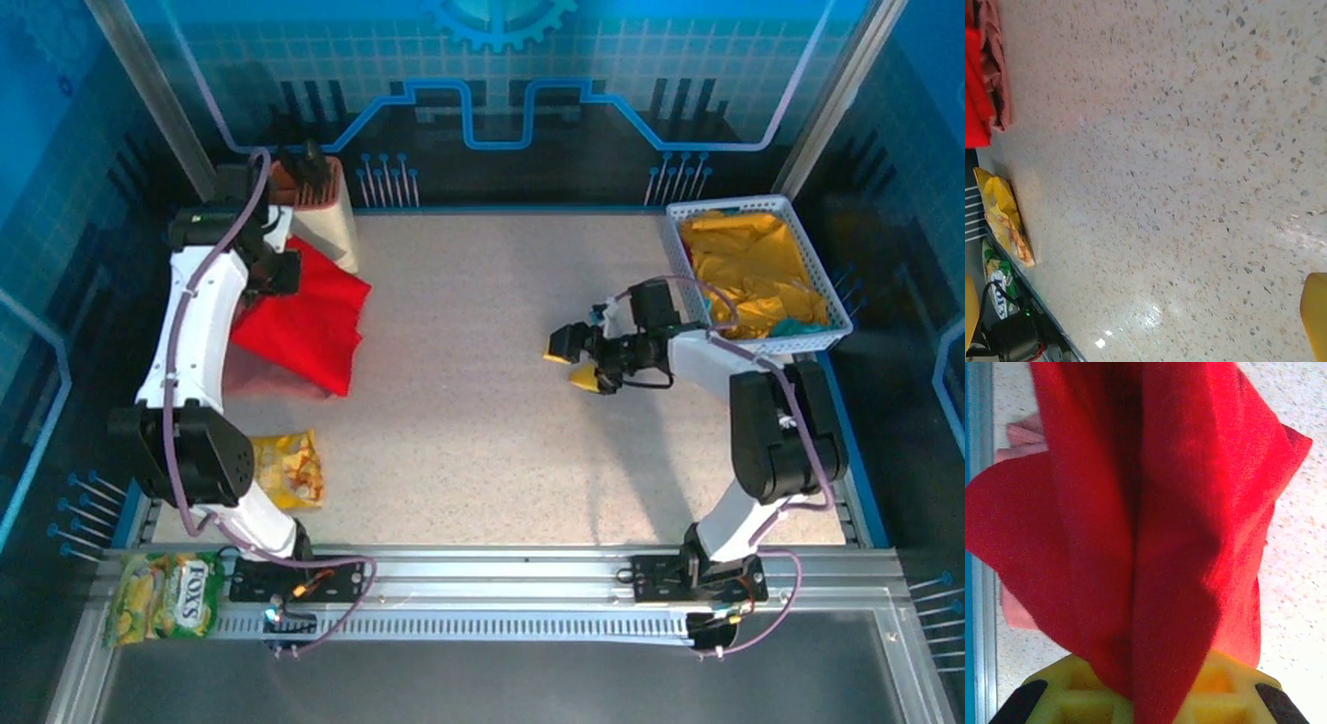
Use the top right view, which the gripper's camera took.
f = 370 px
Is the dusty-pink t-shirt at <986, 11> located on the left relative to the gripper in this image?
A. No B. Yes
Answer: B. Yes
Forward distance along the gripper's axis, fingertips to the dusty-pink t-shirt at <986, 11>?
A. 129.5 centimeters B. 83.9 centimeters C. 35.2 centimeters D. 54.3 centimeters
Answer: C. 35.2 centimeters
